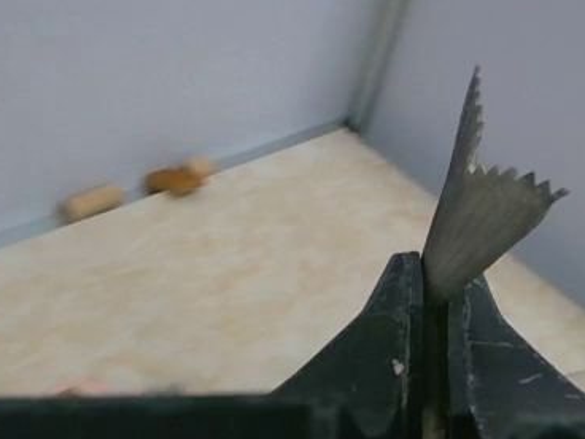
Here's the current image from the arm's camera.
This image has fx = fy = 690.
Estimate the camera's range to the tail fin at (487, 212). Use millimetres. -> The depth is 110 millimetres.
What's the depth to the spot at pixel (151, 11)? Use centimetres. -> The depth is 63.5 centimetres.
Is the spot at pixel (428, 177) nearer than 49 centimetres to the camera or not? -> no
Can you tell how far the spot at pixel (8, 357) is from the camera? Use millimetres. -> Looks like 566 millimetres.
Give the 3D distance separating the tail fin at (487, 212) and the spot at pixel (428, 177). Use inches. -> My estimate is 31.9 inches.
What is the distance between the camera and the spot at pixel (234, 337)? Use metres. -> Roughly 0.616 metres from the viewpoint.
